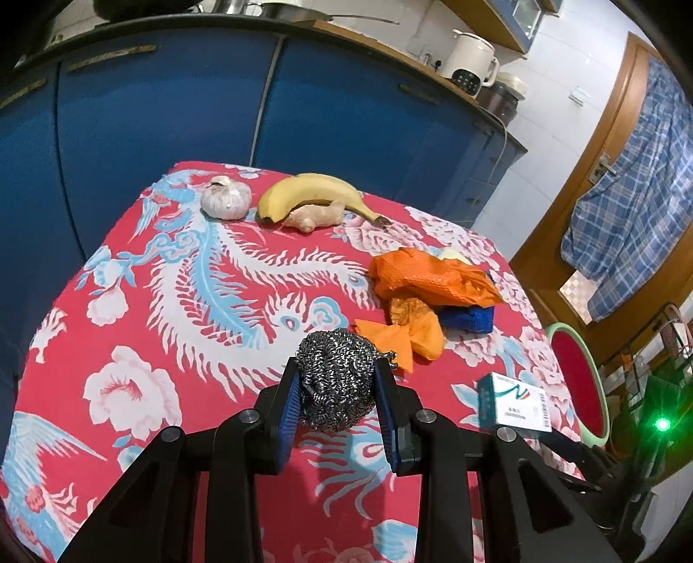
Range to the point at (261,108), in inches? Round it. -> 15 in.
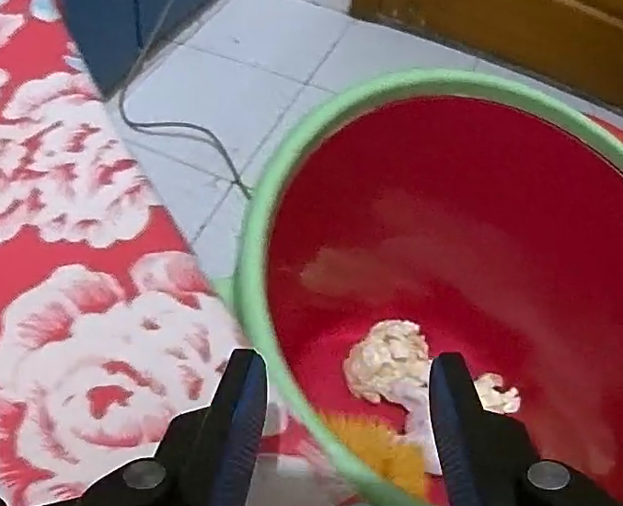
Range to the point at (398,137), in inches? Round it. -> 12 in.
